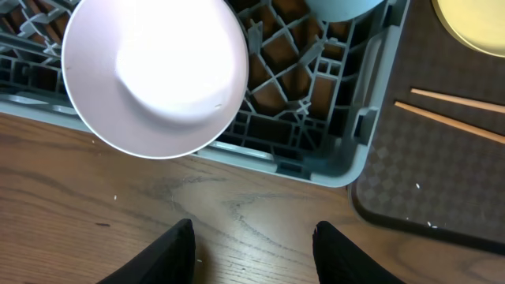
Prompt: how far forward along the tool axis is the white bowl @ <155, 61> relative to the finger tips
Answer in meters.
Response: About 0.126 meters, forward only.

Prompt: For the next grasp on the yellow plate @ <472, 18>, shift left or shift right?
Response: Confirmed: right.

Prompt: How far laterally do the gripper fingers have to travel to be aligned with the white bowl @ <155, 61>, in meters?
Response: Maybe 0.073 meters left.

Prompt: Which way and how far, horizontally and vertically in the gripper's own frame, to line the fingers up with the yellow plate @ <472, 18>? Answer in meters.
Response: You'd move 0.240 meters right and 0.071 meters up.

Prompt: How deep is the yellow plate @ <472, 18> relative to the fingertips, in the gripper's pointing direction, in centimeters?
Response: Looks like 24.2 centimeters.

